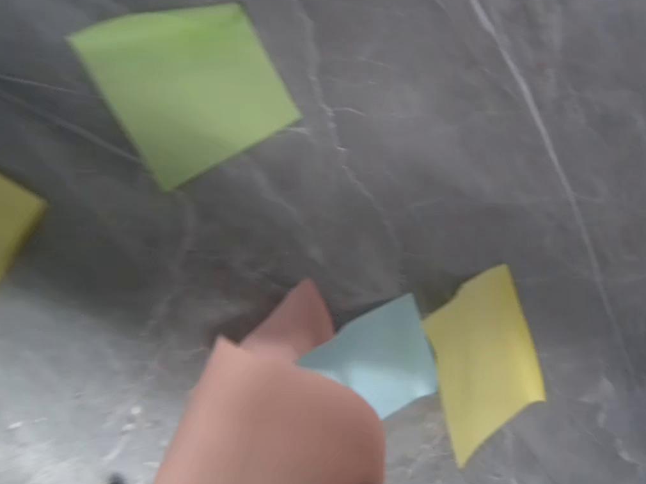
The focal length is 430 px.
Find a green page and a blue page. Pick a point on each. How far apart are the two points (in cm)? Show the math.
Green page: pixel (182, 70), depth ≈ 20.5 cm
Blue page: pixel (378, 358), depth ≈ 22.5 cm
Difference in the image plane ≈ 16.2 cm
Depth difference = 22.5 - 20.5 = 2.0 cm
Total distance = √(difference in the image plane² + depth difference²) = √(16.2² + 2.0²) = 16.3 cm
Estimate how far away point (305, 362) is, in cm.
21.6
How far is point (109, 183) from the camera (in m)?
0.197
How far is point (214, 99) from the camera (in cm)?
20.9
